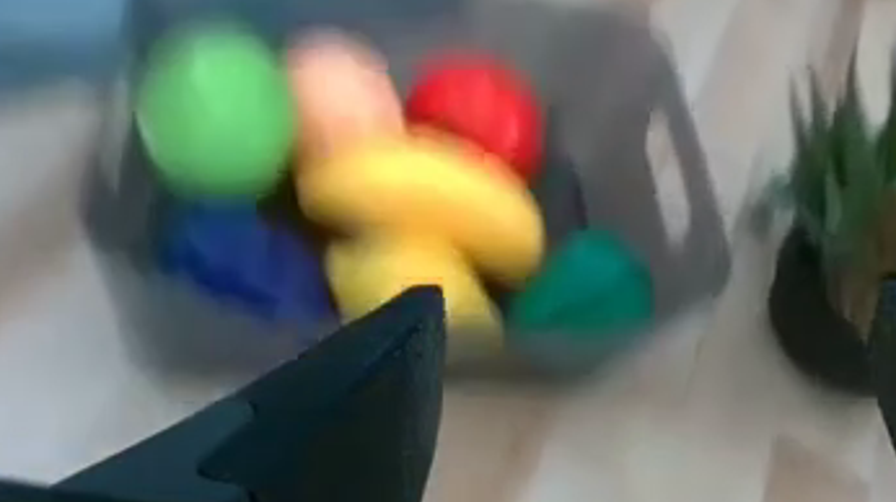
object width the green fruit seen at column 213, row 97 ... 0.046 meters.
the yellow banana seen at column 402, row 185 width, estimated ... 0.036 meters.
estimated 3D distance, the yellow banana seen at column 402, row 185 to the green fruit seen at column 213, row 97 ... 0.065 meters.
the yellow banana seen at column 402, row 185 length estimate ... 0.084 meters.
